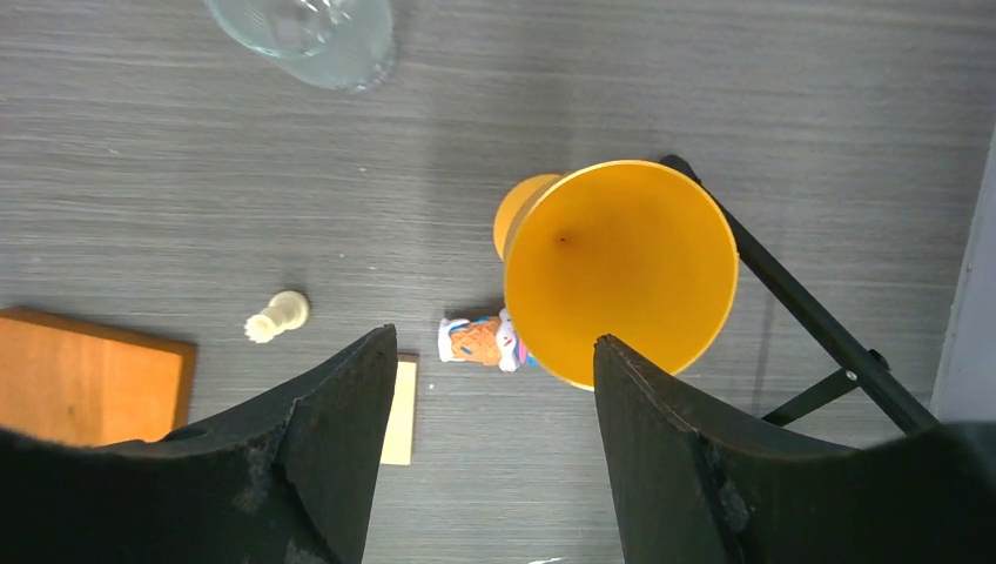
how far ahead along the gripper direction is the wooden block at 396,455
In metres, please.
0.048 metres

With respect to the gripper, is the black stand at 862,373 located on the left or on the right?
right

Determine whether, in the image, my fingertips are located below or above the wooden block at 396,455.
above

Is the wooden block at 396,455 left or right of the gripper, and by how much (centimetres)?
left: 6.9 centimetres

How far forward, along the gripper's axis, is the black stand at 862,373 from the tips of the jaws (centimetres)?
3.1 centimetres

